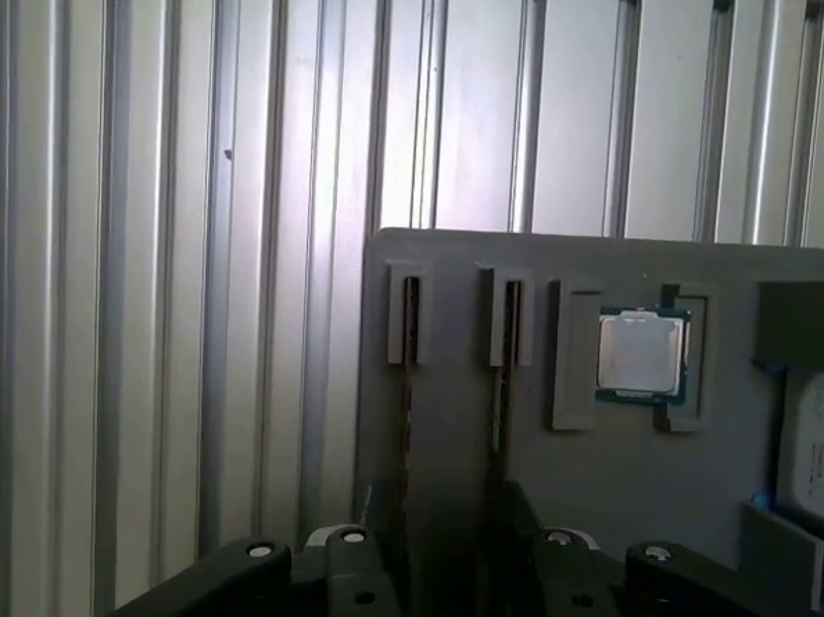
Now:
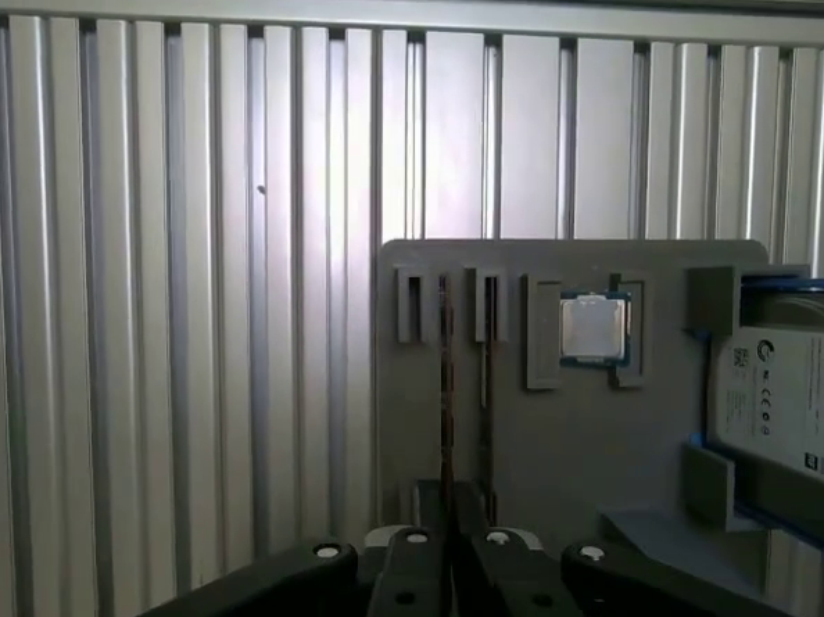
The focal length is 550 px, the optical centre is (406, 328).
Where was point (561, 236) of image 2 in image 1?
[607, 233]
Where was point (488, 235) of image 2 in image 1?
[516, 224]
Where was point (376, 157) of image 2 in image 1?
[377, 119]
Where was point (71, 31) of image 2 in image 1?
out of view
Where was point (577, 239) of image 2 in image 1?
[627, 238]
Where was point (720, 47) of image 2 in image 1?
[823, 5]
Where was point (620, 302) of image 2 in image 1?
[678, 322]
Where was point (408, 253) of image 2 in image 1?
[406, 246]
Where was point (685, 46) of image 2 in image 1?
[779, 0]
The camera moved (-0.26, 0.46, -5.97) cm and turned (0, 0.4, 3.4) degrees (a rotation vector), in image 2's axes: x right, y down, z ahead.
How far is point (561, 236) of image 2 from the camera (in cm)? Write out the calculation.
Match in image 1: (607, 233)
Lens distortion: small
Without the rotation = (607, 233) rotated by (0, -0.4, -3.4) degrees = (597, 222)
Shift in x = 597 - 561 = 36 px
Pixels from centre = 597 - 406 = 191 px
Depth = (focal length * move right - pixels from centre * move ahead) / shift = (550 * (-0.26) - 191 * (-5.97)) / 36 = (-143 - (-1140.27)) / 36 = 997.27 / 36 = 27.7 cm
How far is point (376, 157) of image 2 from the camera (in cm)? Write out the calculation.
Match in image 1: (377, 119)
Lens distortion: small
Without the rotation = (377, 119) rotated by (0, -0.4, -3.4) degrees = (361, 121)
Shift in y = 121 - 157 = -36 px
Pixels from centre = 121 - 328 = -207 px
Depth = (focal length * move down - pixels from centre * move ahead) / shift = (550 * 0.46 - (-207) * (-5.97)) / (-36) = (253 - 1235.79) / (-36) = -982.79 / (-36) = 27.3 cm
